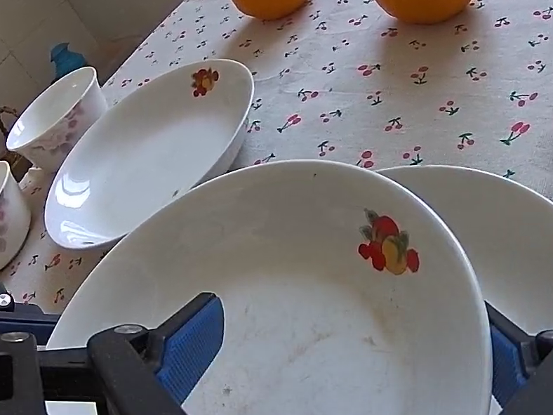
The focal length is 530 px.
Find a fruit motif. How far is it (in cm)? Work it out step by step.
Position in the image: (389, 250)
Endpoints: (383, 270), (396, 224)
Apparent size = sqrt((396 - 383)^2 + (270 - 224)^2) = 48 px
Physical size ≈ 1.4 cm
Depth = focal length * physical size / apparent size = 530 * 1.4 / 48 = 15.5 cm
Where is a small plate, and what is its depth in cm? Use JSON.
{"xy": [178, 133], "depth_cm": 40.0}
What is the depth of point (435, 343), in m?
0.13
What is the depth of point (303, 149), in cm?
32.3
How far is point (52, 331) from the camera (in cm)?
18.6
